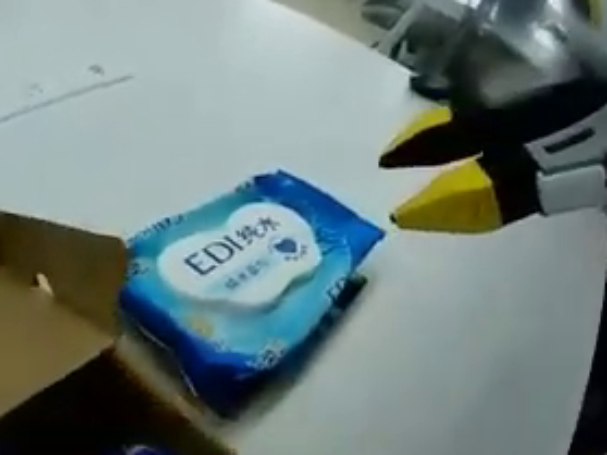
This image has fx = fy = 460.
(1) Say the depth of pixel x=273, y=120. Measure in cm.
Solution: 48.1 cm or so.
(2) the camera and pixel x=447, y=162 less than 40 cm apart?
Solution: Yes
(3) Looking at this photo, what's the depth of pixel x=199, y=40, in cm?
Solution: I'd estimate 60.0 cm.
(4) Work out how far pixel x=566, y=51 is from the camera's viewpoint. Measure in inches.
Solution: Looks like 7.9 in.
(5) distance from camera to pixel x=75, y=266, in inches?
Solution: Approximately 7.1 in.
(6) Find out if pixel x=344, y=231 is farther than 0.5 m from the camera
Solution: No
